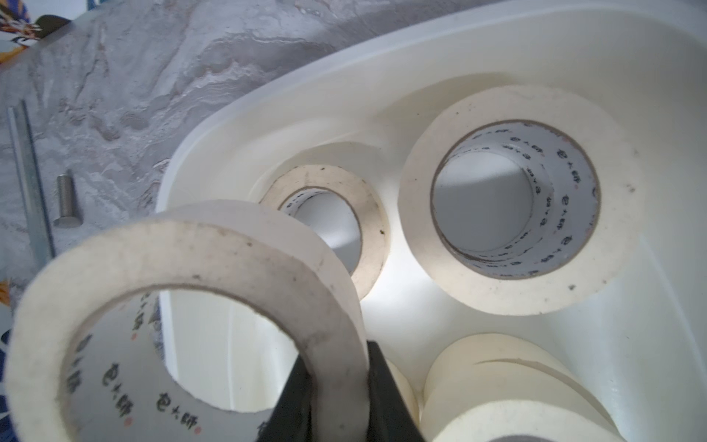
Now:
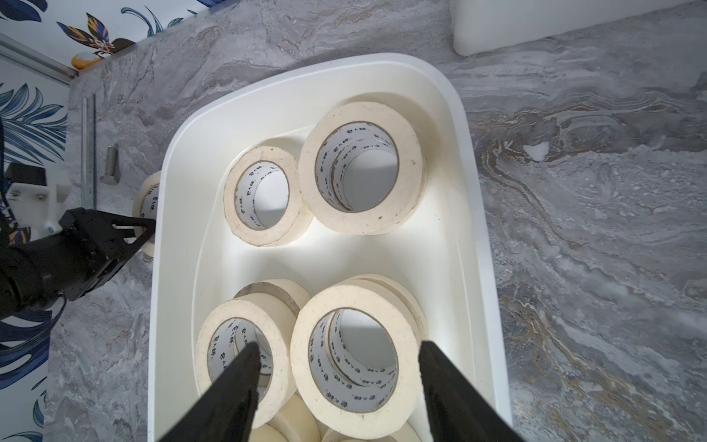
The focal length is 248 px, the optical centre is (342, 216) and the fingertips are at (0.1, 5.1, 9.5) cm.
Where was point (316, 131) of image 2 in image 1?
[426, 143]
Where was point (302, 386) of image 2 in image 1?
out of view
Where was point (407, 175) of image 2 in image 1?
[620, 211]
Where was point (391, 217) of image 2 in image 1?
[594, 286]
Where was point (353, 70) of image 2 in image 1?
[495, 28]
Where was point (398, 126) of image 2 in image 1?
[591, 126]
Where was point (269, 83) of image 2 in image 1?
[332, 65]
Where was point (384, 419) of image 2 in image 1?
out of view
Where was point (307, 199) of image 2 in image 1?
[417, 254]
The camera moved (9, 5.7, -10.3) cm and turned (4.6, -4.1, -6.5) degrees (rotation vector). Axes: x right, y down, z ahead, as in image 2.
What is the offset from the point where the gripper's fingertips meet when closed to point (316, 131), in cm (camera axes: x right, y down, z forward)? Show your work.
In image 1: (426, 143)
Lens distortion: small
With the camera's turn undone = (426, 143) rotated by (-4.6, 4.1, 6.5) degrees = (451, 173)
Shift in x = 451 - 316 = 135 px
Pixels from centre = 451 - 342 = 109 px
Depth = (focal length * move right - pixels from centre * move ahead) / shift = (248 * 9 - 109 * (-10.3)) / 135 = (2232 - (-1122.7)) / 135 = 3354.7 / 135 = 24.8 cm
Right of the camera ~ -2.5 cm
Down from the camera ~ -7.9 cm
Offset = (right, down, depth) - fingertips = (-2.5, -7.9, 24.8) - (0.1, 5.1, 9.5) = (-2.6, -13.0, 15.3) cm
Would closing now pinch that exact spot? no
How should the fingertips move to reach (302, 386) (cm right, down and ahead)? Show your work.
In image 1: out of view, so can't triangulate
Depth ~ 22.6 cm
Right of the camera ~ -3.7 cm
Down from the camera ~ 14.5 cm
Offset = (right, down, depth) - fingertips = (-3.7, 14.5, 22.6) - (0.1, 5.1, 9.5) = (-3.8, 9.4, 13.1) cm
Would closing now pinch that exact spot? no
